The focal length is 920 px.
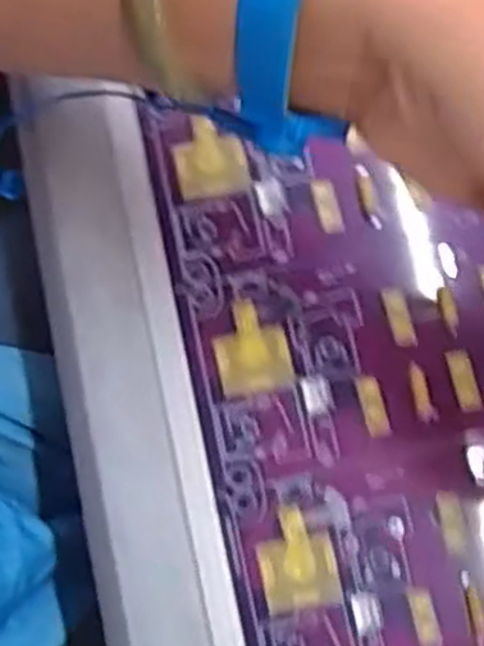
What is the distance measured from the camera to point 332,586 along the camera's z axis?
1.094 ft

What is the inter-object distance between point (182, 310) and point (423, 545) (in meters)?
0.131

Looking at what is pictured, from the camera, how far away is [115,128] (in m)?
0.389

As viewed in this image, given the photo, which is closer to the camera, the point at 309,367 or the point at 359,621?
the point at 359,621

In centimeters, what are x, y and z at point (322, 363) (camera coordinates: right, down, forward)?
(3.2, 1.6, 36.0)

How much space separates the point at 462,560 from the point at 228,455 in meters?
0.097

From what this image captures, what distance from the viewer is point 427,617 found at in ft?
1.075

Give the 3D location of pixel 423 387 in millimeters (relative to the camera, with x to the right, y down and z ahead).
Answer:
(71, 25, 355)

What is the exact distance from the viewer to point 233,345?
14.38 inches

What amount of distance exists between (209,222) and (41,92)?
8.4 centimetres

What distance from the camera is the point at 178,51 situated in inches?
10.76

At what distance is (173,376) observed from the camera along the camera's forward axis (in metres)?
0.362

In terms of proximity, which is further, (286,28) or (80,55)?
(80,55)

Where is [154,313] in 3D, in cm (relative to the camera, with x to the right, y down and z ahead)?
(-3.5, -0.3, 37.0)

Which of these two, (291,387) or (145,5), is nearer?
(145,5)

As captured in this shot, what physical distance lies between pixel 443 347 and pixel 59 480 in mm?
271

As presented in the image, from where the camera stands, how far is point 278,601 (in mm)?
333

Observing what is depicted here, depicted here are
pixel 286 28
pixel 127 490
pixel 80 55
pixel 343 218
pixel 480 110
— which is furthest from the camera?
pixel 343 218

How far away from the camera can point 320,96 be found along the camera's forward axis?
265 millimetres

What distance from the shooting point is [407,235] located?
0.374 meters

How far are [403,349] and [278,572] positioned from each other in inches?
3.90

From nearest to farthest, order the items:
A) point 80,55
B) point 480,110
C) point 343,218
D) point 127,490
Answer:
point 480,110 < point 80,55 < point 127,490 < point 343,218
